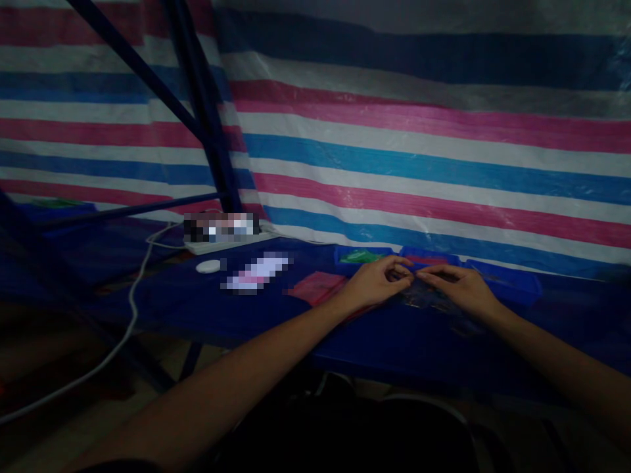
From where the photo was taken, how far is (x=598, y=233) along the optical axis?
368 mm

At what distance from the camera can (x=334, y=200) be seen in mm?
593

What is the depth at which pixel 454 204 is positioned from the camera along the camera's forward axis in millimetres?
501

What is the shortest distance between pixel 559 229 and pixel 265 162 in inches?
32.51

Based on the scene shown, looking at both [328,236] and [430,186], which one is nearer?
[430,186]

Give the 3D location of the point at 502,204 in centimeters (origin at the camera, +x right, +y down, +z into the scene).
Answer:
(47.2, -11.1, 45.4)

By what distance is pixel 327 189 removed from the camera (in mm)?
582

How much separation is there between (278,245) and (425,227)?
19.08 inches

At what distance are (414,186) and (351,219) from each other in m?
0.208

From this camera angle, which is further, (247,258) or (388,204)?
(247,258)

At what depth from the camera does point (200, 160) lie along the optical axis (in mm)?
711

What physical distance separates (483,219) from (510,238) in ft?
0.349

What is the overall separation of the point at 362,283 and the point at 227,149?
0.586m

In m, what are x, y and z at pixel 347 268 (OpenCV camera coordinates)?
(0.072, 0.095, 0.480)

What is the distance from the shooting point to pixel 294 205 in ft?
2.301

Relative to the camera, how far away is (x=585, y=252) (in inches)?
15.50

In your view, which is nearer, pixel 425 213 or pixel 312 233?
pixel 425 213

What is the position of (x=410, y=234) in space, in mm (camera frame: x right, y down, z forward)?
(272, -9, 574)

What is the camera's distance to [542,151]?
38.1 cm

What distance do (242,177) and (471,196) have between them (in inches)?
24.90

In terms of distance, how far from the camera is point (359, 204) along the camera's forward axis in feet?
1.919
